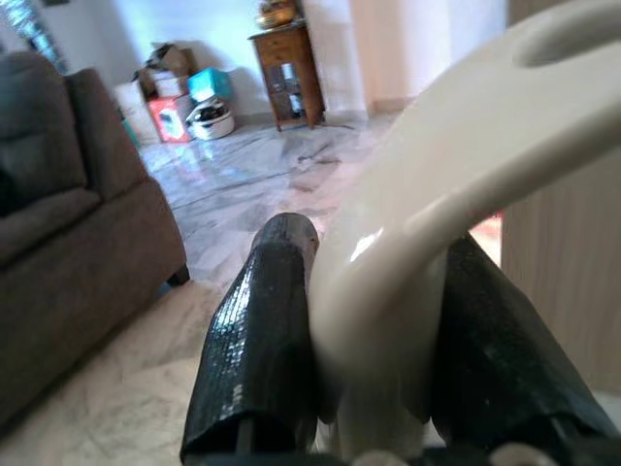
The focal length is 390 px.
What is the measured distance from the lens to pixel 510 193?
0.08 metres

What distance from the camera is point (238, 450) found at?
0.07 metres

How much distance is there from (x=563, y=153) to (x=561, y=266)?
0.75 meters

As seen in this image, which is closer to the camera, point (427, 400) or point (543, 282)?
point (427, 400)

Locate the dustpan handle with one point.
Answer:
(466, 165)

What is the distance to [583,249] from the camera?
2.141 feet

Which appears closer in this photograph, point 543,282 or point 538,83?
point 538,83

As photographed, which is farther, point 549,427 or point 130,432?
point 130,432

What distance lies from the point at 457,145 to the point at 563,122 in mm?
19

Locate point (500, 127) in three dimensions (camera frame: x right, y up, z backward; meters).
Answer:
(0.036, 0.019, -0.074)

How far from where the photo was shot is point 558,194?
614 millimetres

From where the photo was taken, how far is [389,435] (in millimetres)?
71

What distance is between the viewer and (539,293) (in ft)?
2.46

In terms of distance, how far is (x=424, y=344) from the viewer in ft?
0.21

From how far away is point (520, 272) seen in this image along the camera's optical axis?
743 mm

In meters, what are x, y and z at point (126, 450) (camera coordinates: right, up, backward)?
(-0.441, -0.537, -0.946)
